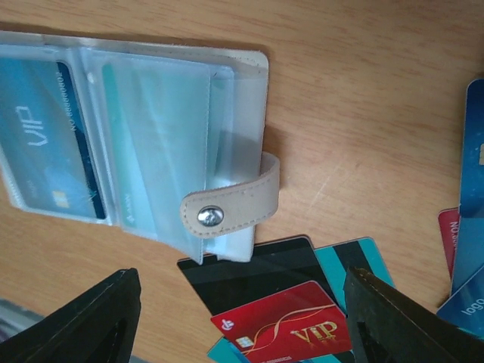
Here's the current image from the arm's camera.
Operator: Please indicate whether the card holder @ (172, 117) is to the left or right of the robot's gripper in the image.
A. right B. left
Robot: B
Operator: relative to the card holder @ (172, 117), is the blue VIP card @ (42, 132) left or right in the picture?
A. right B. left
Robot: B
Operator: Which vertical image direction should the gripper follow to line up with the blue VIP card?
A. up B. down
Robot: A
